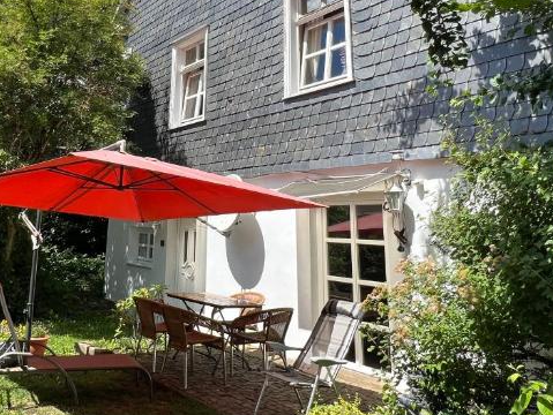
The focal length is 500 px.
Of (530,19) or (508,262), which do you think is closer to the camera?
(508,262)

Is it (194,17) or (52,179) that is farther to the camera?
(194,17)

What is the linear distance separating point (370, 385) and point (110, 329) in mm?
4739

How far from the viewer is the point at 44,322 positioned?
926 cm

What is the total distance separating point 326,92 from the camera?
7147 millimetres

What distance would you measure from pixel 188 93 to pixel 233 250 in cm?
352

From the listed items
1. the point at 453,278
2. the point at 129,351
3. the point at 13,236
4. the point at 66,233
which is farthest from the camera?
the point at 66,233

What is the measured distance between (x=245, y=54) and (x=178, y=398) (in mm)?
5405

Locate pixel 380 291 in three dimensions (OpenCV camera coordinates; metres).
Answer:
(0.99, 0.81, 5.89)

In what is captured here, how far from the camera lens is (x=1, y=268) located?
30.7ft

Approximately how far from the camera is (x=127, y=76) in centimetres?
995

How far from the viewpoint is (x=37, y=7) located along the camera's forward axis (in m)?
8.52

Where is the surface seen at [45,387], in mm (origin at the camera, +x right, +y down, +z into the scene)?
(-2609, 2006, 5602)

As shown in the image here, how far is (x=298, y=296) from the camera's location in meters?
7.58

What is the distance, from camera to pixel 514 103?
5.37 meters

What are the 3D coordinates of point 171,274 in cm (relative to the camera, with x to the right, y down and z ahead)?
(-217, 131, 1017)

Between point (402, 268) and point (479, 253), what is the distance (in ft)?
3.10

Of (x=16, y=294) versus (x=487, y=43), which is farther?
(x=16, y=294)

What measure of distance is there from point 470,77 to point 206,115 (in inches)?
189

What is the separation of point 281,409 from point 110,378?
2.11 m

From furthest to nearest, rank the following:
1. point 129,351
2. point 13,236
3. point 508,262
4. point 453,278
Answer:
point 13,236
point 129,351
point 453,278
point 508,262

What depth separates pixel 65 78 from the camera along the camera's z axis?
8.98 meters

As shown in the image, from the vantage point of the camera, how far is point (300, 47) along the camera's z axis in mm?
7738
